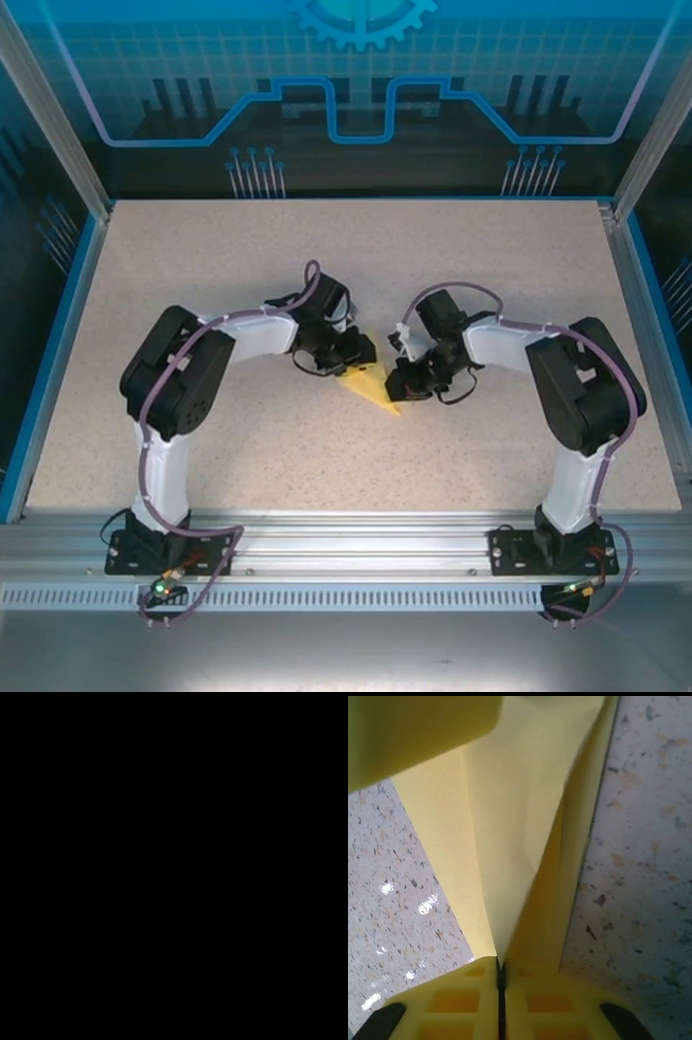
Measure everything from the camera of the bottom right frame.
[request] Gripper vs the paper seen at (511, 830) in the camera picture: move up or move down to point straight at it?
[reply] Up.
